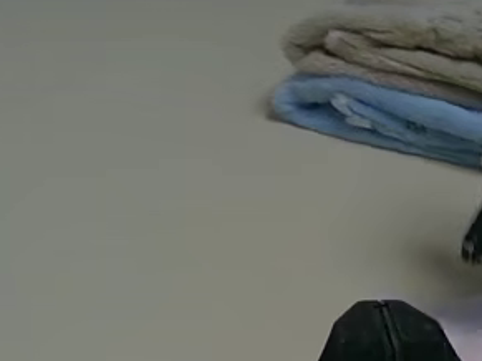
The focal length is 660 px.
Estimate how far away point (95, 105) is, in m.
0.457
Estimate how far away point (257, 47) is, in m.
0.585
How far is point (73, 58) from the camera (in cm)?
52.6
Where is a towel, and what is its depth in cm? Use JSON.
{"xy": [345, 108], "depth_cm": 43.1}
